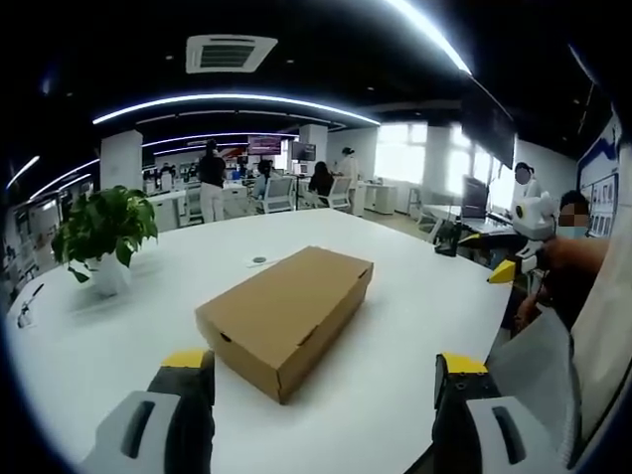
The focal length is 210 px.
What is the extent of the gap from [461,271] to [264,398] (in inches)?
27.03

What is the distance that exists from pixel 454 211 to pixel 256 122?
19.184 feet

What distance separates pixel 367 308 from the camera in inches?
16.12

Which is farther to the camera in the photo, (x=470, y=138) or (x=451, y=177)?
(x=451, y=177)

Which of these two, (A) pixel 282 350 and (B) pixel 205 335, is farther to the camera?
(B) pixel 205 335

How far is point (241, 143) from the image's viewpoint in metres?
5.633

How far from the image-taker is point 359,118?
15.924ft

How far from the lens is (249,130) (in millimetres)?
5670

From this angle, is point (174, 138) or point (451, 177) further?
point (174, 138)

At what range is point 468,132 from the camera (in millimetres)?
676

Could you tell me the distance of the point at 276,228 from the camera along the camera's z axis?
0.929 m

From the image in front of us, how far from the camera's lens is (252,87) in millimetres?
3149

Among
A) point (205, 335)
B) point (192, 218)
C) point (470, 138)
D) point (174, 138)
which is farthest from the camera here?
point (174, 138)

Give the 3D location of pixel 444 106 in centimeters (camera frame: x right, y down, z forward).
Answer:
(244.7, -265.7, 294.9)

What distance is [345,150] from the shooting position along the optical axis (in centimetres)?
367.0

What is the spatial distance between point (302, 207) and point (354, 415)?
3.482 meters

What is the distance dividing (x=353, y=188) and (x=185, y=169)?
15.541 ft

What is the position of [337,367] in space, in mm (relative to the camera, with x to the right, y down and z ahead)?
(31, 193, 268)

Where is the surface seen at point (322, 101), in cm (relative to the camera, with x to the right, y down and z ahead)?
(10.5, -306.2, 400.9)

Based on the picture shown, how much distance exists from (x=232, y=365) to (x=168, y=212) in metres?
3.034

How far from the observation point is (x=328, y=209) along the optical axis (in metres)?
1.360

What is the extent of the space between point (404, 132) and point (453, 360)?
17.917 ft

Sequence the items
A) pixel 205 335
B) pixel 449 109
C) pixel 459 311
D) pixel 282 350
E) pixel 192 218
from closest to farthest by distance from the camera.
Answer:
1. pixel 282 350
2. pixel 205 335
3. pixel 459 311
4. pixel 192 218
5. pixel 449 109
